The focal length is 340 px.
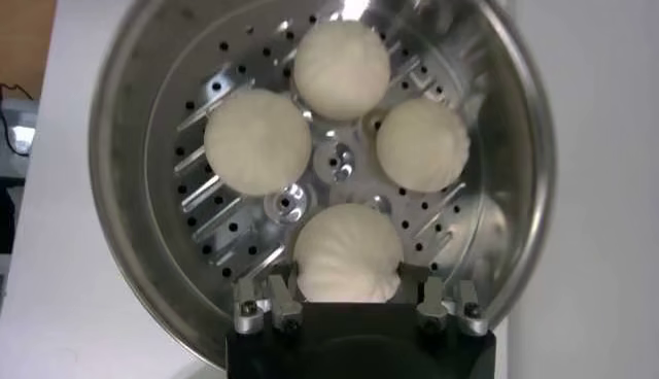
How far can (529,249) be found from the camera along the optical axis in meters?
0.25

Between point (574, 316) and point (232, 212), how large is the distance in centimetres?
43.9

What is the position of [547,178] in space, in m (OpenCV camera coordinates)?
(0.161, -0.009, 0.252)

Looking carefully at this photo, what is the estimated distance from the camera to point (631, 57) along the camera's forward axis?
1.407ft

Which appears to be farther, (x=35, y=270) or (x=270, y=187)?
(x=35, y=270)

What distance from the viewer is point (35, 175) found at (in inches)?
14.27

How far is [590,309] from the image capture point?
427 millimetres

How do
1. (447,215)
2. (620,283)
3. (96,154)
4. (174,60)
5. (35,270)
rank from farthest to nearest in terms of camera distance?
(620,283) → (35,270) → (447,215) → (174,60) → (96,154)

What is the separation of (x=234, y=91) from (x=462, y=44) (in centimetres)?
19.5

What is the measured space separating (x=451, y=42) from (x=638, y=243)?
397mm

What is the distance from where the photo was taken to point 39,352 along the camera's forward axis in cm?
34.6

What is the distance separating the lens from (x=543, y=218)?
252 mm

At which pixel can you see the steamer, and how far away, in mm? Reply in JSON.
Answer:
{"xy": [113, 154], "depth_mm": 196}

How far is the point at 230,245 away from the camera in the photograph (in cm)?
26.2

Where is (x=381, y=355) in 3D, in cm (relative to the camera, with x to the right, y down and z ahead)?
(1.8, 6.3, 12.8)

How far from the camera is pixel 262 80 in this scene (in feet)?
0.92

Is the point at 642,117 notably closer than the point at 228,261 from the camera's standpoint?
No

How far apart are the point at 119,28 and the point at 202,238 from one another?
0.15 metres
